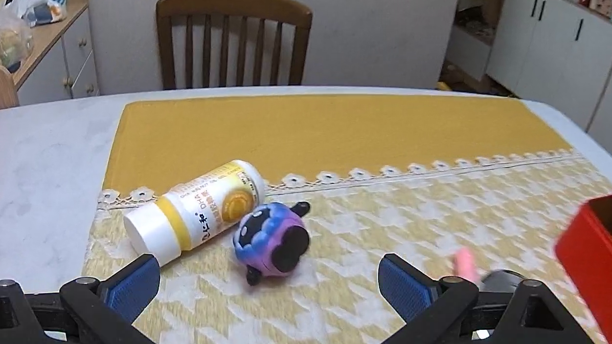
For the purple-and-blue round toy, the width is 0.049 meters.
